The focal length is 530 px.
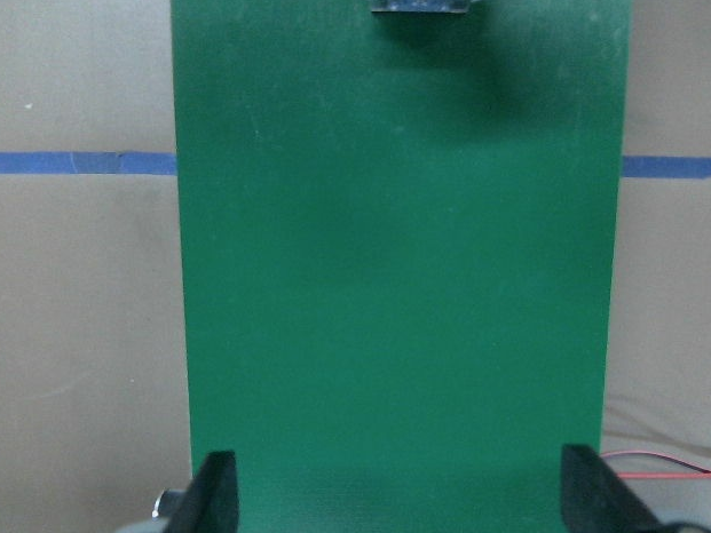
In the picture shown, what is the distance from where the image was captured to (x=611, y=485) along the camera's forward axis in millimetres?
120

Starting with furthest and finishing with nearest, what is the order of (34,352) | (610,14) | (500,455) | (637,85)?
(34,352) → (637,85) → (500,455) → (610,14)

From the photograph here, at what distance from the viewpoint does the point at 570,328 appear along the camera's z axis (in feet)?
0.61

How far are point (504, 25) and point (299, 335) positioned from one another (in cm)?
12.5

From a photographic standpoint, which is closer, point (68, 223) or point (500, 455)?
point (500, 455)

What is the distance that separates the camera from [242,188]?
181mm

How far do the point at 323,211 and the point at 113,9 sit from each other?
150 mm

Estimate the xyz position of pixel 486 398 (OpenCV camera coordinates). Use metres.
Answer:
(0.047, 0.047, 0.191)

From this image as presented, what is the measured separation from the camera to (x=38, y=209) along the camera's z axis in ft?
0.83

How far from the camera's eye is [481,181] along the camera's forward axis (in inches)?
7.12

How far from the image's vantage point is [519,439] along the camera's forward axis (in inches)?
7.57

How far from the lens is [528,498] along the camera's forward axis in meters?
0.20

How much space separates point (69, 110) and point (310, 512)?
0.680 feet

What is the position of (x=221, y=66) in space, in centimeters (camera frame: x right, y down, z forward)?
(-4.4, -6.6, 17.6)

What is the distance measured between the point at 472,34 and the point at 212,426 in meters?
0.16

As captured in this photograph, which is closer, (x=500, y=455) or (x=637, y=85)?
(x=500, y=455)

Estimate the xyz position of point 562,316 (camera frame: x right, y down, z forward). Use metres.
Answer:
(0.072, 0.017, 0.185)

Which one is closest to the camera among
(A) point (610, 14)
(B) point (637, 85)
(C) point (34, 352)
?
(A) point (610, 14)

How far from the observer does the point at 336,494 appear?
0.20 metres

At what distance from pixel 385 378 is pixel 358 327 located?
0.068ft

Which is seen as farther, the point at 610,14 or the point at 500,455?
the point at 500,455

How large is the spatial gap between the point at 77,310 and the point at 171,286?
0.158ft

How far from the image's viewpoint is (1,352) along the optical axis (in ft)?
0.86
